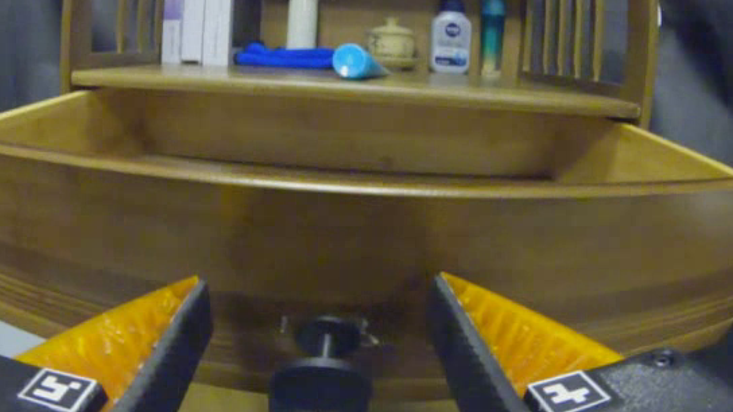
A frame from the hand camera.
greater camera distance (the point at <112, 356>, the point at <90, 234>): point at <90, 234>
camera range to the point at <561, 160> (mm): 427
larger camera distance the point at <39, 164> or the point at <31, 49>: point at <31, 49>
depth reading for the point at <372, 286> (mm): 157
